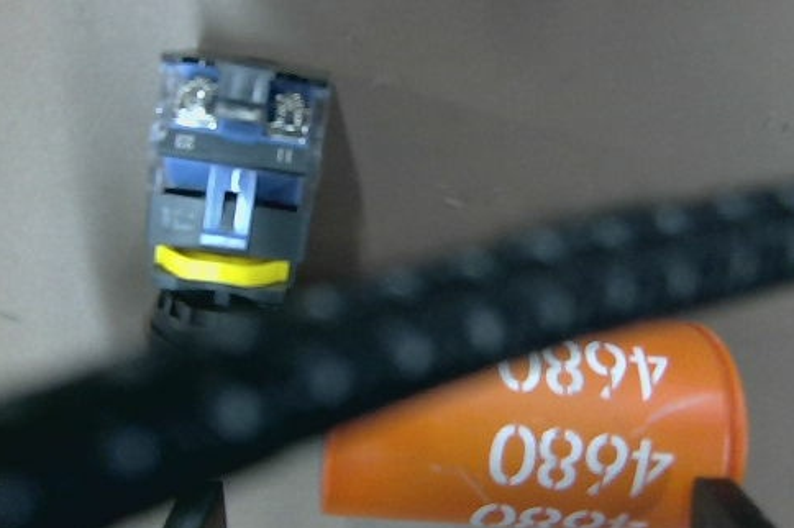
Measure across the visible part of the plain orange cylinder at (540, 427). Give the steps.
Actual size ≈ 7.9 cm
Edge pixels: (340, 427), (745, 427)
Apparent size = 745 - 340 = 405 px
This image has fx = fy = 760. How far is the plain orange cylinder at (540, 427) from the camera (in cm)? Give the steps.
Distance = focal length * actual size / apparent size = 760 * 7.9 / 405 = 14.8 cm
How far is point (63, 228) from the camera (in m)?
0.170
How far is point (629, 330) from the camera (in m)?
0.160
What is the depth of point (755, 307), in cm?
18.8
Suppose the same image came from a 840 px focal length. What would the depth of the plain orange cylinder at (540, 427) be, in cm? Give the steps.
Distance = focal length * actual size / apparent size = 840 * 7.9 / 405 = 16.4 cm
